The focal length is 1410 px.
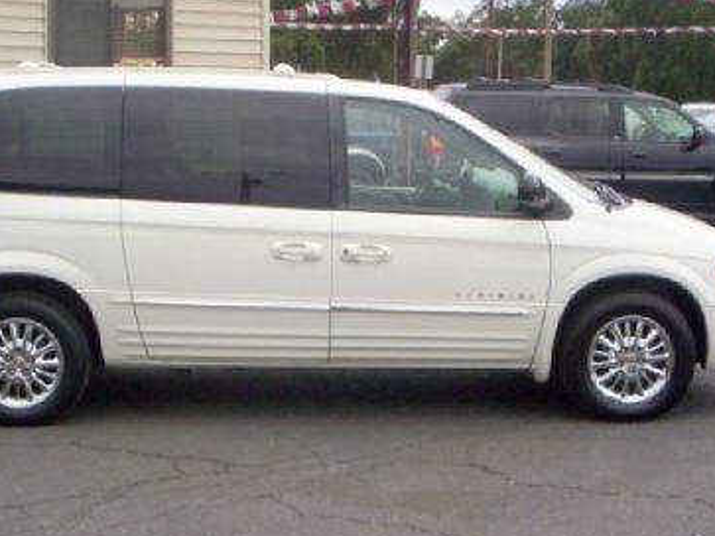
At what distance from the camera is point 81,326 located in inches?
286

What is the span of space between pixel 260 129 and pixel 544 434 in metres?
2.16

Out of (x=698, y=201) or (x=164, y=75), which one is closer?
(x=164, y=75)

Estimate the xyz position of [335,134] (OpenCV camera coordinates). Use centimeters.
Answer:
(-11, -69, 737)

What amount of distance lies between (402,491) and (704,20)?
2303 inches

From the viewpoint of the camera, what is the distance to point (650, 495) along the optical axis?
627cm

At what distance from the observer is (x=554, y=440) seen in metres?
7.22

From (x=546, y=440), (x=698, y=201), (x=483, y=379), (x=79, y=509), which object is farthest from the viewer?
(x=698, y=201)

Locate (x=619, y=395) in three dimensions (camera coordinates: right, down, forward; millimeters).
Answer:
(1393, 676, 7544)

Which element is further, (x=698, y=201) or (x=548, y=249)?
(x=698, y=201)

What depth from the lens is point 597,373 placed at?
7507 mm

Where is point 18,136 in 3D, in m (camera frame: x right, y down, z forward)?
(-1.74, -0.67, 7.24)

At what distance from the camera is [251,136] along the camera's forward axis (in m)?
7.32

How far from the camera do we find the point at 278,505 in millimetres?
6033

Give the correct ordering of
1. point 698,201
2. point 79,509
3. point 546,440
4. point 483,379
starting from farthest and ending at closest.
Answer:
point 698,201 → point 483,379 → point 546,440 → point 79,509

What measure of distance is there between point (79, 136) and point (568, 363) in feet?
9.23

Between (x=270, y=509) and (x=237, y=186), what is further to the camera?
(x=237, y=186)

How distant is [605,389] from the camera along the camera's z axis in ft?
24.7

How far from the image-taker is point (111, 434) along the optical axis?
23.6 feet

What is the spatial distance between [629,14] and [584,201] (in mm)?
58732

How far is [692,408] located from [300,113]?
2.76 metres

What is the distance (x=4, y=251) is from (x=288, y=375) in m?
2.25

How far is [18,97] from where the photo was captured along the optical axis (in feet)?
23.9
